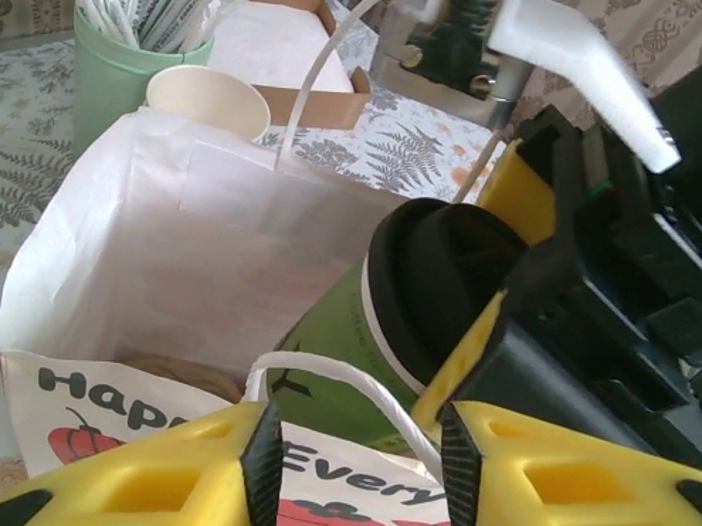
What's the sideways correction so the jaws line up with the black lid at [440, 255]? Answer: right: 1.0 inches
so is the pale green cup at [115, 71] left of the tool tip or what
(yes/no) Answer: yes
Along the gripper's forward direction, how far do the fingertips have left to the pale green cup at [115, 71]? Answer: 14.1 inches
